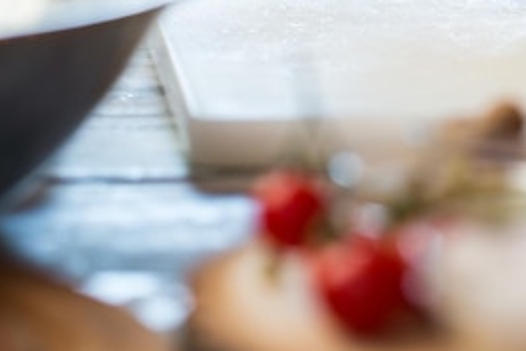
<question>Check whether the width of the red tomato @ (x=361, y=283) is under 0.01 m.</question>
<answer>no</answer>
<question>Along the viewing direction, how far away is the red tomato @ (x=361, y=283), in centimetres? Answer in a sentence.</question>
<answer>In camera coordinates, the red tomato @ (x=361, y=283) has a depth of 98 cm.</answer>
